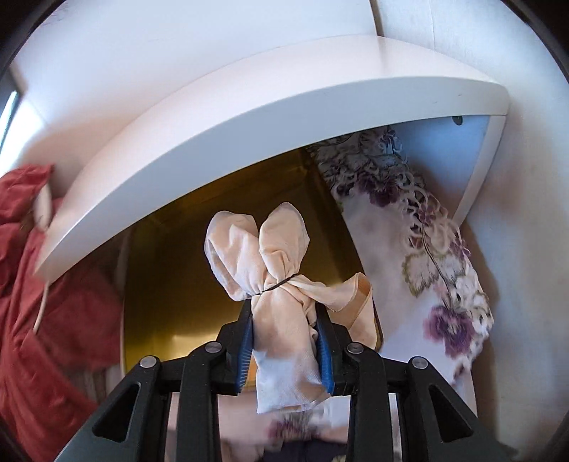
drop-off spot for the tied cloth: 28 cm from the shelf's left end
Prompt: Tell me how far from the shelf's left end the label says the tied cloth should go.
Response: The label says the tied cloth should go 28 cm from the shelf's left end.

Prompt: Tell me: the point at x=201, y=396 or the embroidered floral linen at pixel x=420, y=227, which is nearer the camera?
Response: the point at x=201, y=396

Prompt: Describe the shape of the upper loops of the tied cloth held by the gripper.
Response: Rounded, like bunny ears

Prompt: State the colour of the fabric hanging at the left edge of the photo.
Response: The fabric at the left edge is red.

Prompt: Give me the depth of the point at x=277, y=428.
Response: 146 mm

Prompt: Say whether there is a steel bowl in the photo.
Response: No, there is no steel bowl in the photo.

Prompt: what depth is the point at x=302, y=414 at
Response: 147 mm

